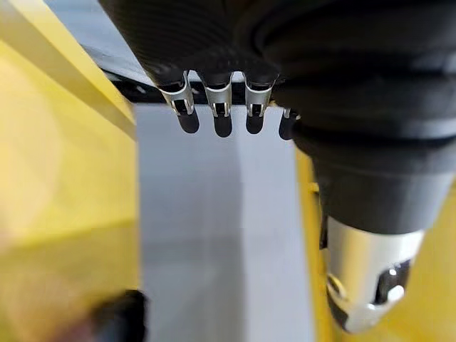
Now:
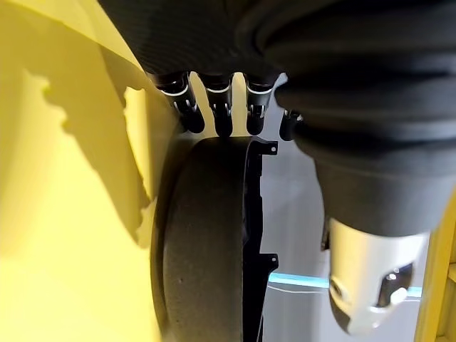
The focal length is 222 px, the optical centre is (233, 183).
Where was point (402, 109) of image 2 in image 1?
on the gripper
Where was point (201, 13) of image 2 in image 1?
on the gripper
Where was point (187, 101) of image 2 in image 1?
on the gripper
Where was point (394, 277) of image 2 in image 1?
on the gripper
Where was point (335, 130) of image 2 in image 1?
on the gripper
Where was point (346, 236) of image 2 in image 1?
on the gripper
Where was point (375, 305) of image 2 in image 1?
on the gripper
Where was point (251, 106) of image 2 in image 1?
on the gripper
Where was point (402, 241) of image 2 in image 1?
on the gripper
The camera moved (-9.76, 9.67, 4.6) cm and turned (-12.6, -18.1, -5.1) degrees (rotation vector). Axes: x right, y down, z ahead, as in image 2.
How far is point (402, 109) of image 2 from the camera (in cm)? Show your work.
Same point in image 1: it moves with the camera, so can't triangulate
Depth ≈ 4.3 cm
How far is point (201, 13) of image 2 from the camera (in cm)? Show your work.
Same point in image 1: it moves with the camera, so can't triangulate
Depth ≈ 6.0 cm
